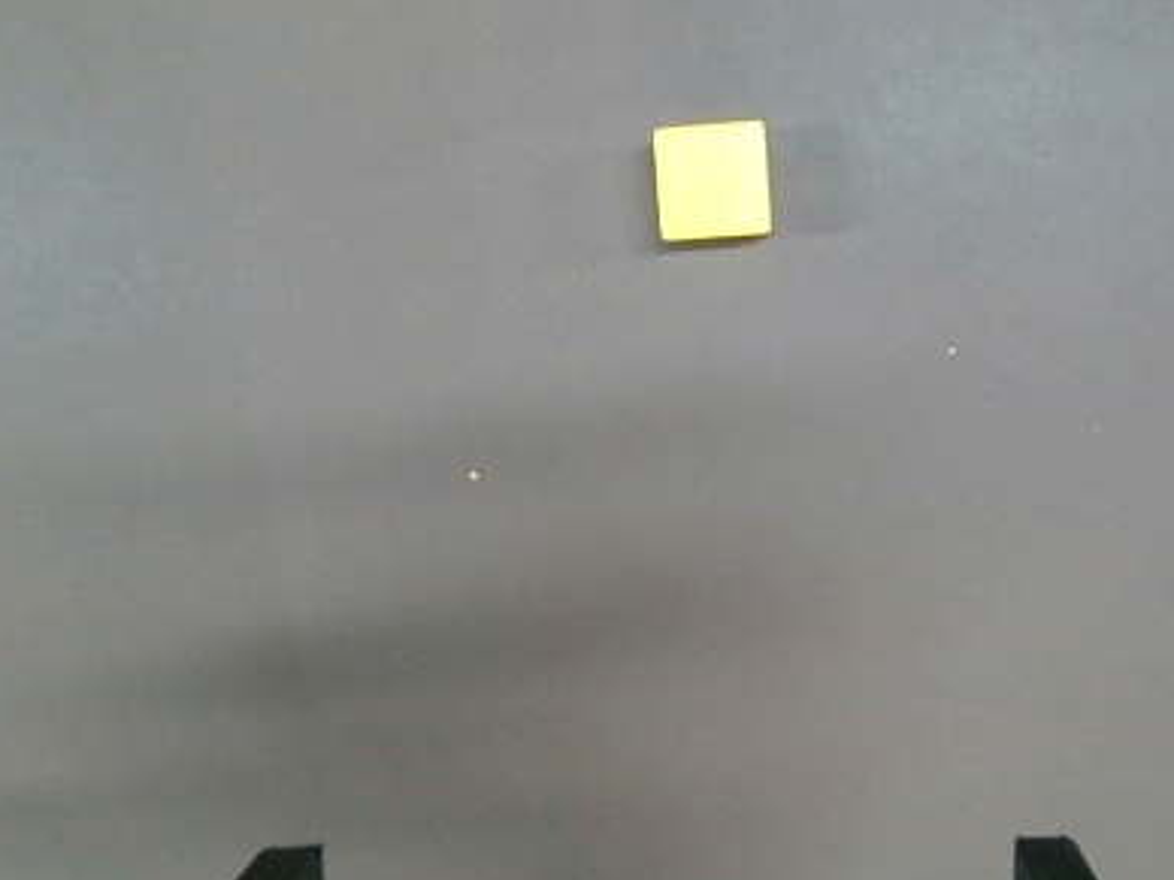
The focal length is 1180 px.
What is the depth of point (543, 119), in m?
0.562
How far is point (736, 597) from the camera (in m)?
0.598
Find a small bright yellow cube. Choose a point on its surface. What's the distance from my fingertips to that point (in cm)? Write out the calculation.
Where the fingertips would meet: at (671, 863), depth ~ 16.4 cm
Small bright yellow cube: at (712, 167), depth ~ 51.7 cm
Ahead = object depth - fingertip depth = 51.7 - 16.4 = 35.3 cm
Right of the fingertips ~ -0.5 cm
Down from the fingertips ~ -17.9 cm
Distance = sqrt(ahead**2 + right**2 + down**2) = sqrt(35.3**2 + (-0.5)**2 + (-17.9)**2) = 39.6 cm
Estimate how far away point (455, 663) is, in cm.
60.9
